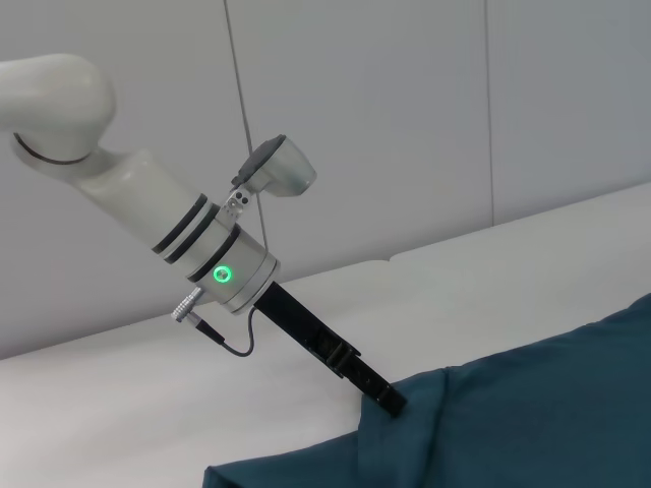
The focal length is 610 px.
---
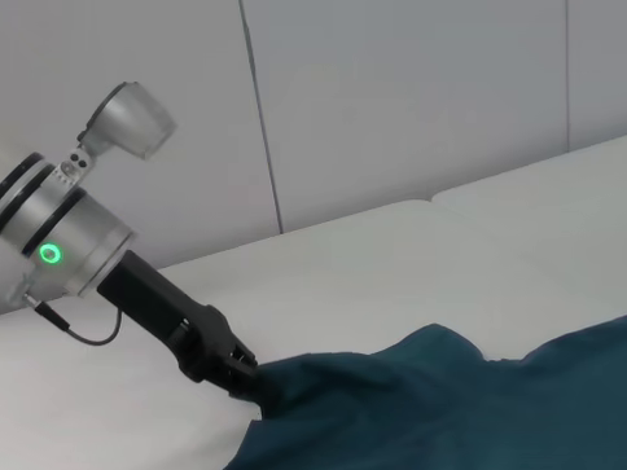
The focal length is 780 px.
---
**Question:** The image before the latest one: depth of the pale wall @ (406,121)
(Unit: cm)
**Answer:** Approx. 88.3 centimeters.

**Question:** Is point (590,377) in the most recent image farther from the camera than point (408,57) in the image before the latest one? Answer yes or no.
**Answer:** No.

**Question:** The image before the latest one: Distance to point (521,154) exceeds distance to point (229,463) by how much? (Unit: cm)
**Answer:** Approx. 49.6 centimeters.

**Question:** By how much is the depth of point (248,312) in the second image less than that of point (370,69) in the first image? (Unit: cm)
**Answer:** 11.5 centimeters.

